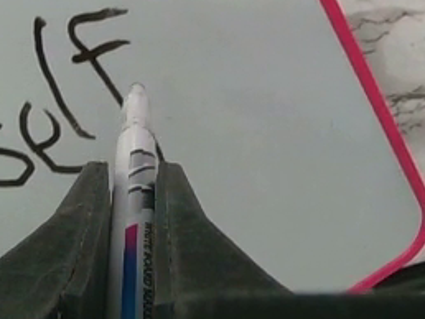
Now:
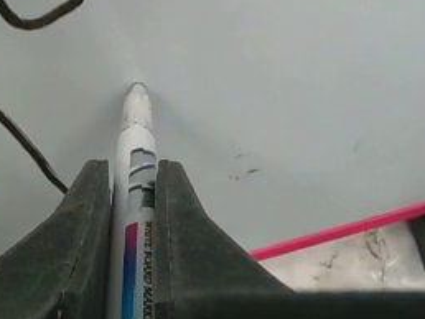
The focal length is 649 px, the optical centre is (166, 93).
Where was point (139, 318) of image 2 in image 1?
moved
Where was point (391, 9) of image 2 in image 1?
hidden
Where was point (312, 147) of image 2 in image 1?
out of view
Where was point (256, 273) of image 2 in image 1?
on the gripper
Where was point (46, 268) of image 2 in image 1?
on the gripper
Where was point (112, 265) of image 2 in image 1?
on the gripper
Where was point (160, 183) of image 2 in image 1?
on the gripper
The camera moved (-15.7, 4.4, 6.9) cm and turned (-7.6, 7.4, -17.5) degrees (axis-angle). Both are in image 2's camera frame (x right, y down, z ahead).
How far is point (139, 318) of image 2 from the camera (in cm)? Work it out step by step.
Match in image 1: it moved, so can't triangulate
Estimated depth ≈ 10.6 cm
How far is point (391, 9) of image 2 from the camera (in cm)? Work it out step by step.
Match in image 1: hidden, so can't triangulate
Estimated depth ≈ 19.1 cm
